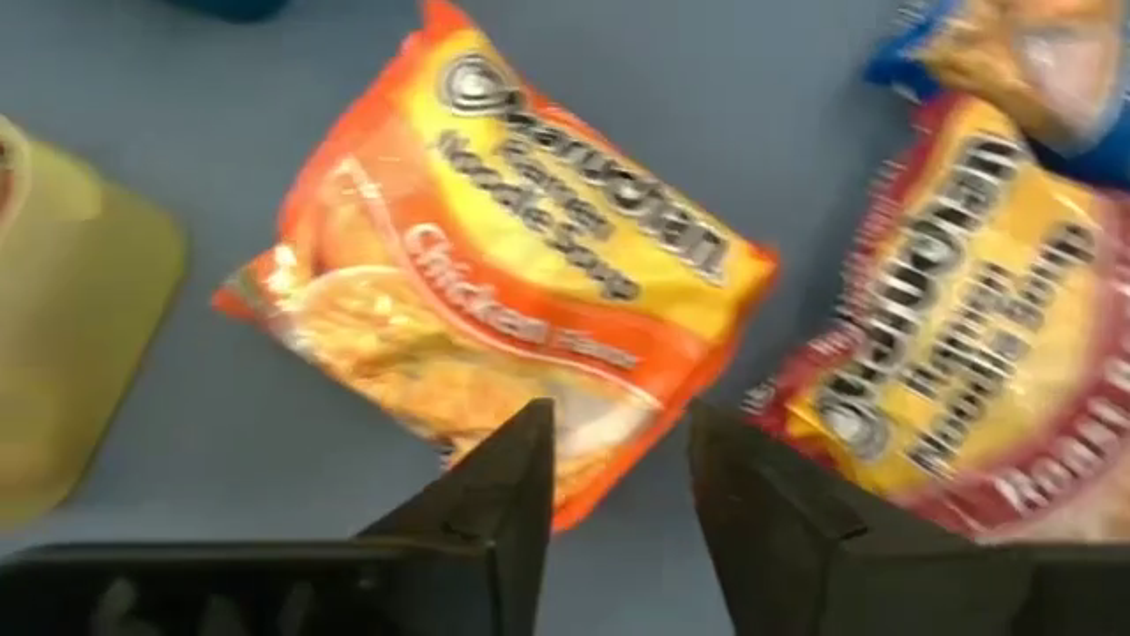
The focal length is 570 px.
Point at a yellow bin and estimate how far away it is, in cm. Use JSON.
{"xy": [92, 246], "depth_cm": 15.6}
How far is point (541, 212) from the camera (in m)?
0.151
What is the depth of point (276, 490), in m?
0.187
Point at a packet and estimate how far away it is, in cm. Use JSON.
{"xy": [491, 274], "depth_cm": 15.0}
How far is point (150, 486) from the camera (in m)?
0.189
